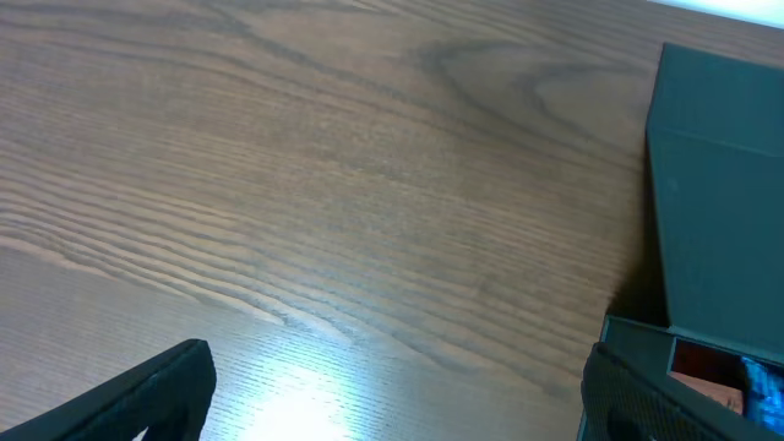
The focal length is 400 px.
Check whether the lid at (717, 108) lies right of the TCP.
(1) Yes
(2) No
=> 1
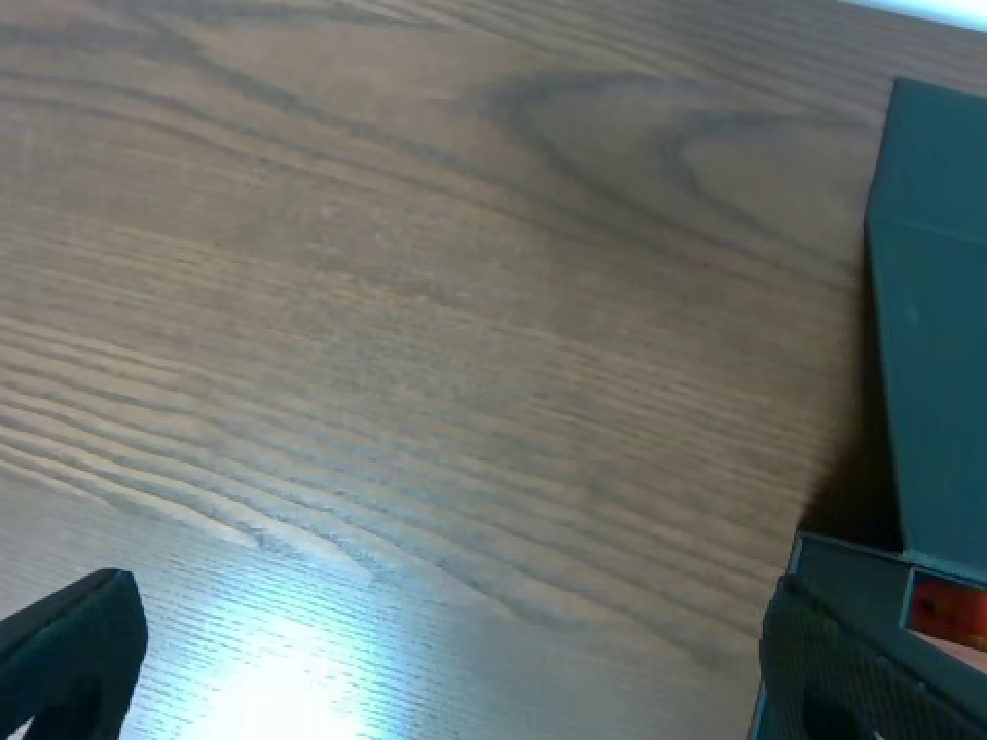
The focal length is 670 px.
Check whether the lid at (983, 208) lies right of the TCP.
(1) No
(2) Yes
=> 2
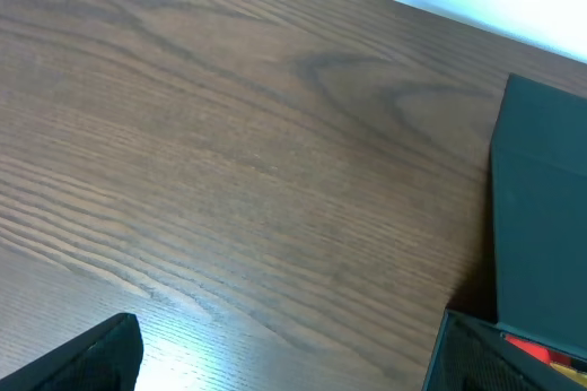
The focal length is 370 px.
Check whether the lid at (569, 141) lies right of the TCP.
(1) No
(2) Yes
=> 2
